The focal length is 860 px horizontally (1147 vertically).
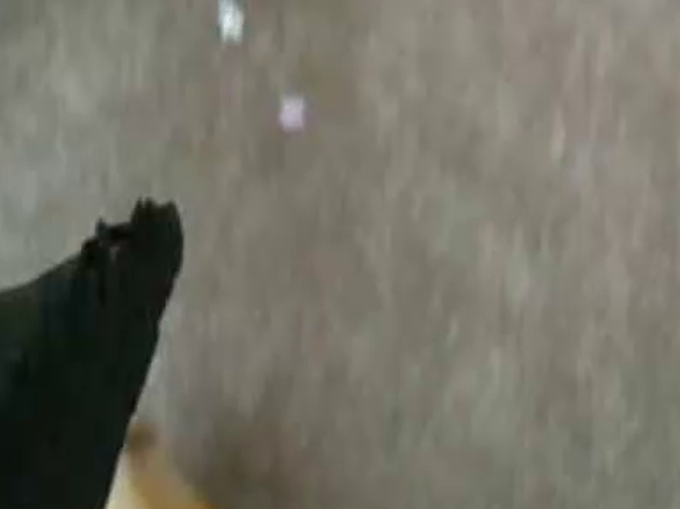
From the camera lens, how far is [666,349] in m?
0.230

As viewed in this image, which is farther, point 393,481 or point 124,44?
point 124,44

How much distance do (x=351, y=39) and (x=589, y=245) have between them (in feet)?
0.294

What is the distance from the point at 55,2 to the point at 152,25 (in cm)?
3.6

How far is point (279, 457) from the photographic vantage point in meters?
0.251

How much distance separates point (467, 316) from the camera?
246mm

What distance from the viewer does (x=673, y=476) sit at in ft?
0.733

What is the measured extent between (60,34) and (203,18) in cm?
4.9

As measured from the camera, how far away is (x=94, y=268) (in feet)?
0.358

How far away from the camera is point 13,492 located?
3.47 inches

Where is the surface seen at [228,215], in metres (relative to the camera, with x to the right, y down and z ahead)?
(-0.033, -0.009, 0.271)

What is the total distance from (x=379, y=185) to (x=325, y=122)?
0.024m

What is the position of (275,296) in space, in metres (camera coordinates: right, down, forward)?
(-0.018, 0.010, 0.262)

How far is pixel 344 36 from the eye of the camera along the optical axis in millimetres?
273

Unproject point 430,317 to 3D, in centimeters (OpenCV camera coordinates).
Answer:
(2.7, 1.4, 24.9)

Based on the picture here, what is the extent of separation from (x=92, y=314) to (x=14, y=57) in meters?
0.216

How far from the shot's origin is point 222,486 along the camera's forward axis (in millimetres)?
254

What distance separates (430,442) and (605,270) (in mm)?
62

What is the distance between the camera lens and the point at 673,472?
22.4cm
